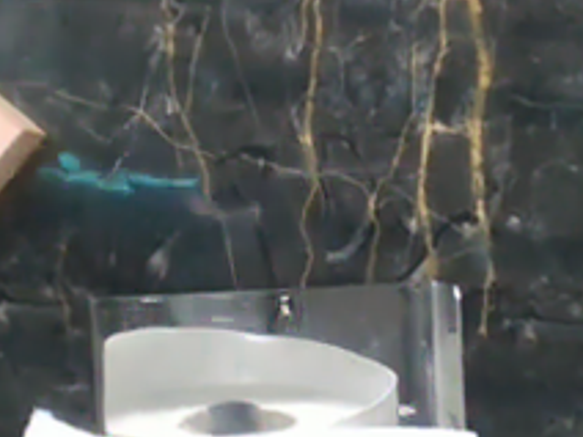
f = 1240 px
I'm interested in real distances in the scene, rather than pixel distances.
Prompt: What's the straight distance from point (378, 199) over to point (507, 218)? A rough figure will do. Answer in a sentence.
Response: Taking depth into account, point (378, 199) and point (507, 218) are 4 cm apart.

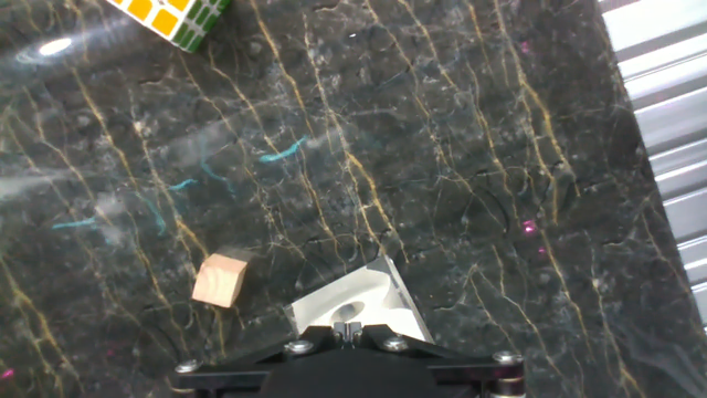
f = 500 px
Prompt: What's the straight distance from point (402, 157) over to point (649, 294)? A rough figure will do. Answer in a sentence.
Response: Taking depth into account, point (402, 157) and point (649, 294) are 23 cm apart.

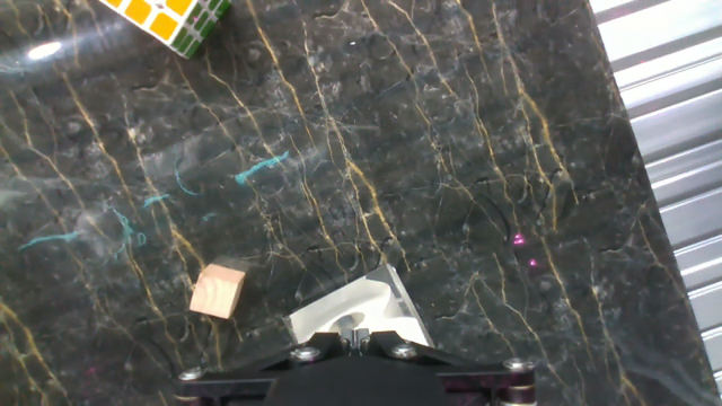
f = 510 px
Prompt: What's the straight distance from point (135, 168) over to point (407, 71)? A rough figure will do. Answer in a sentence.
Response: Taking depth into account, point (135, 168) and point (407, 71) are 22 cm apart.

